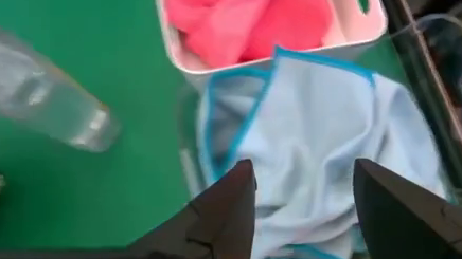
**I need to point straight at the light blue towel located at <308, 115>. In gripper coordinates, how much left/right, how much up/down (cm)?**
1.9 cm to the right, 3.0 cm down

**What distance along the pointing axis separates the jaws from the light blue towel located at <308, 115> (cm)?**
14.4 cm

